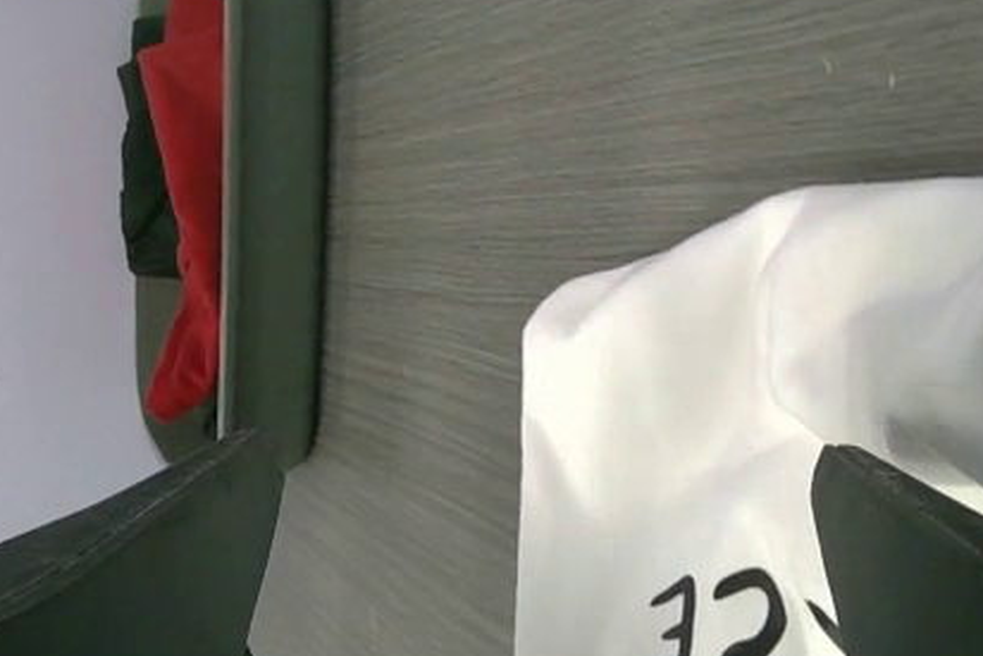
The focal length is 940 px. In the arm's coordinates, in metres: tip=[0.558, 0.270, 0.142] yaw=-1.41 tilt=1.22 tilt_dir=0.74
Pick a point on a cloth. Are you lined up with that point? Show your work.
Cloth: at (182, 67)
Where the gripper would land, going straight down: (962, 438)
Error right in the picture ≈ -0.390 m
Error up in the picture ≈ 0.175 m
Picture right, in the arm's axes = (cos(yaw), sin(yaw)) = (cos(-1.41), sin(-1.41)) = (0.160, -0.987)
Picture up, in the arm's axes = (-sin(yaw), cos(yaw)) = (0.987, 0.160)
Move = error right · picture right + error up · picture up = -0.390 · (0.160, -0.987) + 0.175 · (0.987, 0.160) = (0.110, 0.413) m
New position = tip + move = (0.558, 0.270) + (0.110, 0.413) = (0.668, 0.683) m
Length of the move = √(0.110² + 0.413²) = 0.427 m
Lined up (within 0.02 m)? 0.427 ≥ 0.02, so no
